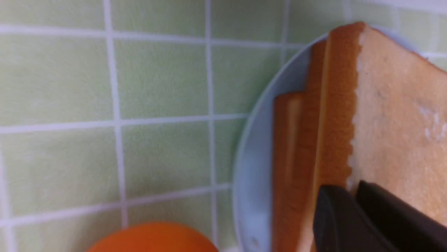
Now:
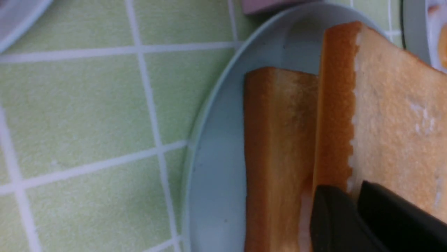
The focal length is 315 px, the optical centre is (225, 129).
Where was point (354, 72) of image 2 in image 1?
moved
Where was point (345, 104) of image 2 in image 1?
moved
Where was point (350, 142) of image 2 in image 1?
moved
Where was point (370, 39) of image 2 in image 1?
moved
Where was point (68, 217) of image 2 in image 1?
out of view
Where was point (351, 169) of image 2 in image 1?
moved
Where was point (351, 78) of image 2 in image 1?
moved
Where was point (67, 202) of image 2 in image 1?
out of view
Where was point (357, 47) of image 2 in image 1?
moved
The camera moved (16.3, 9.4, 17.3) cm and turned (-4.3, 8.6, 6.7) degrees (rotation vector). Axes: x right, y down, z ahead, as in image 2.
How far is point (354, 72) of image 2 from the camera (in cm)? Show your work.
Match in image 1: it moved, so can't triangulate
Estimated depth ≈ 12.8 cm
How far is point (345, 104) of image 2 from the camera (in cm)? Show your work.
Match in image 1: it moved, so can't triangulate
Estimated depth ≈ 12.4 cm
